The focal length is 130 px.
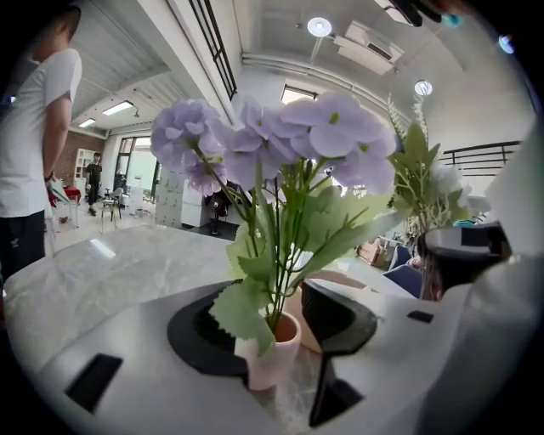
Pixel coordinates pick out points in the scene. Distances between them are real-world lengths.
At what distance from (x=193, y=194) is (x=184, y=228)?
0.831m

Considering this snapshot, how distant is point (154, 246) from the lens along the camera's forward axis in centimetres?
34.8

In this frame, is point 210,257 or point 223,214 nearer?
point 210,257

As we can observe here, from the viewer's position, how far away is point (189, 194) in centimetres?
252.6

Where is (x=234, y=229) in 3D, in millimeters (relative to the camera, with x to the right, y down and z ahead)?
(-887, 301, 2956)

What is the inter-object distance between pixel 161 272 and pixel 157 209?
358.2 cm

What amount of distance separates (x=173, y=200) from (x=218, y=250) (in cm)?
303.3

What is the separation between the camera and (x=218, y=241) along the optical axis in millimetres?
540

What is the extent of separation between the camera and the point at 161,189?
8.410 ft

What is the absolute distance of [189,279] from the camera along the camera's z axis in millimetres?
270

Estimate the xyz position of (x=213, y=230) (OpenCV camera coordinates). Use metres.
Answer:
(-1.225, 0.287, 2.574)

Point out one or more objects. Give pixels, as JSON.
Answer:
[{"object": "vase", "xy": [274, 367]}]

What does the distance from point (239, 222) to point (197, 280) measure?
9.493 ft

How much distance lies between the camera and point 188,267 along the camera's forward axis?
31.6cm

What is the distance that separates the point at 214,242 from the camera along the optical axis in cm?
52.2

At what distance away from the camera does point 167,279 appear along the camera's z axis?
0.803 feet
